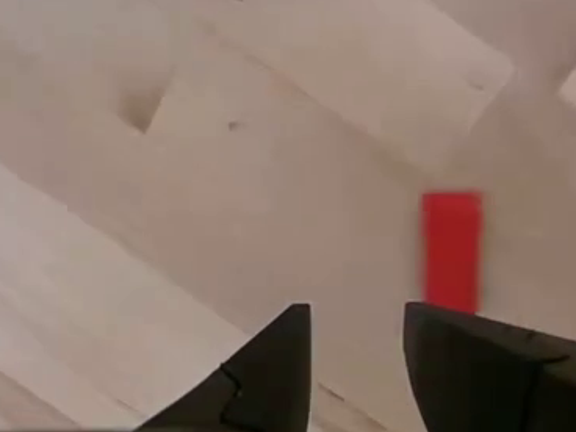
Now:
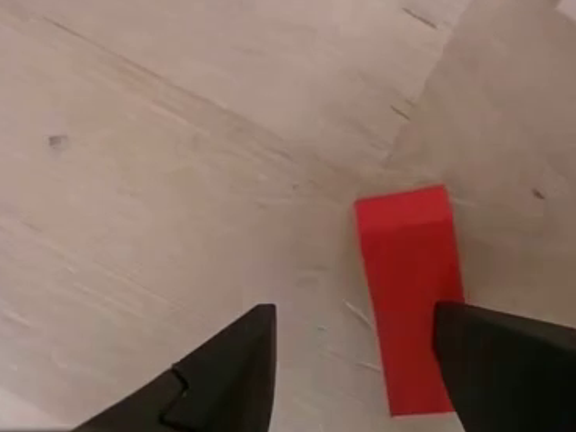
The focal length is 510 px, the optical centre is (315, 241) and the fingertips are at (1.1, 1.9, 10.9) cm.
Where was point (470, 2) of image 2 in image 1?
[508, 81]
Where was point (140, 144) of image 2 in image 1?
[288, 135]
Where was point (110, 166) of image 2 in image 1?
[266, 146]
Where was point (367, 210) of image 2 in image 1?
[430, 201]
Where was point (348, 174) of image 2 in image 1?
[420, 172]
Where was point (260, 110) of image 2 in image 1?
[370, 125]
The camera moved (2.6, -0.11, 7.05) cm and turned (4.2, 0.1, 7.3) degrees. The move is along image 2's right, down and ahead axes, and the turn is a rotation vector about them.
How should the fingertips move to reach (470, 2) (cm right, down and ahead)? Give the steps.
In image 1: (508, 81)
Lens distortion: small
With the camera's turn undone = (508, 81) rotated by (-4.2, -0.1, -7.3) degrees = (484, 99)
Parallax in y = 99 − 2 = 97 px
Pixels from centre = 99 − 241 = -142 px
Depth = (focal length × move down − pixels from centre × move ahead) / parallax = (510 × (-0.11) − (-142) × 7.05) / 97 = (-56.1 − (-1001.1)) / 97 = 945 / 97 = 9.7 cm
Right of the camera = (x − centre x) × depth / focal length = (470 − 315) × 9.7 / 510 = 2.9 cm
Down from the camera = (y − centre y) × depth / focal length = (2 − 241) × 9.7 / 510 = -4.5 cm
From the fingertips = (right, down, depth) − fingertips = (2.9, -4.5, 9.7) − (1.1, 1.9, 10.9) = (1.8, -6.4, -1.2) cm
Would closing now pinch that exact spot? no
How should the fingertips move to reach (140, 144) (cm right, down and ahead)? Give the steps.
In image 1: (288, 135)
Lens distortion: small
With the camera's turn undone = (288, 135) rotated by (-4.2, -0.1, -7.3) degrees = (277, 178)
Parallax in x = 277 − 140 = 137 px
Pixels from centre = 277 − 315 = -38 px
Depth = (focal length × move right − pixels from centre × move ahead) / parallax = (510 × 2.6 − (-38) × 7.05) / 137 = (1326 − (-267.9)) / 137 = 1593.9 / 137 = 11.6 cm
Right of the camera = (x − centre x) × depth / focal length = (140 − 315) × 11.6 / 510 = -4.0 cm
Down from the camera = (y − centre y) × depth / focal length = (144 − 241) × 11.6 / 510 = -2.2 cm
From the fingertips = (right, down, depth) − fingertips = (-4.0, -2.2, 11.6) − (1.1, 1.9, 10.9) = (-5.1, -4.1, 0.7) cm
Would closing now pinch that exact spot? no
